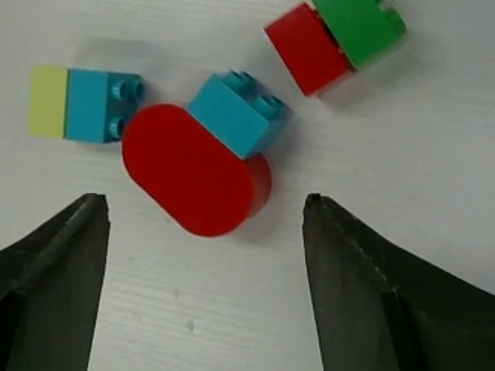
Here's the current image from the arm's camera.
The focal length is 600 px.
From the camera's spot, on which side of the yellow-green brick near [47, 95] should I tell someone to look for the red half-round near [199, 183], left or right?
right
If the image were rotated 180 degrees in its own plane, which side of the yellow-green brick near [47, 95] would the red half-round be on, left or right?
left
